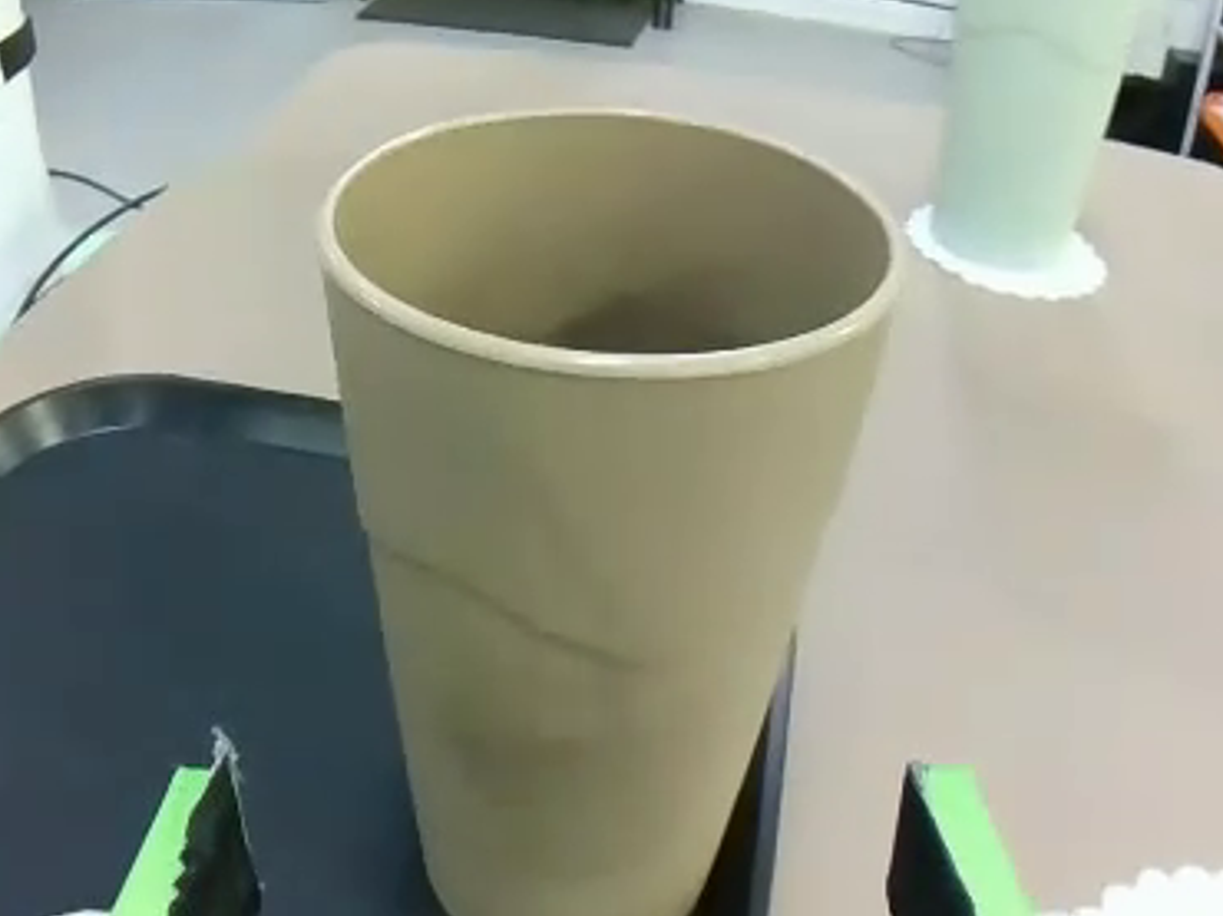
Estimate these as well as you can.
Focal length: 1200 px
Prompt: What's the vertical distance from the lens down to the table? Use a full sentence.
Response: The lens's height over the table is 0.233 m.

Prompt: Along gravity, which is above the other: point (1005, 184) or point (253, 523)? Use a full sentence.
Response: Of point (1005, 184) and point (253, 523), point (1005, 184) is higher.

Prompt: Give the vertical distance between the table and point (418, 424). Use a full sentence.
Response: Measured up from the table, point (418, 424) is at 0.144 m.

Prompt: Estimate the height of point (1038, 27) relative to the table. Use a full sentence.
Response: Relative to the table, the height of point (1038, 27) is 0.116 m.

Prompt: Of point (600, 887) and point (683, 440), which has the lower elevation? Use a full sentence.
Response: Of point (600, 887) and point (683, 440), point (600, 887) is lower.

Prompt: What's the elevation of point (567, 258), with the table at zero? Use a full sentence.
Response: Relative to the table, the height of point (567, 258) is 0.132 m.

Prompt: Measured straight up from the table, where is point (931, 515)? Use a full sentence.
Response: Relative to the table, the height of point (931, 515) is 0.000 m.

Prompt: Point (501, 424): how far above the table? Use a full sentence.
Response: Point (501, 424) is 0.149 m above the table.

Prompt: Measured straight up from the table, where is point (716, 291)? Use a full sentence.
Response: Measured up from the table, point (716, 291) is at 0.129 m.

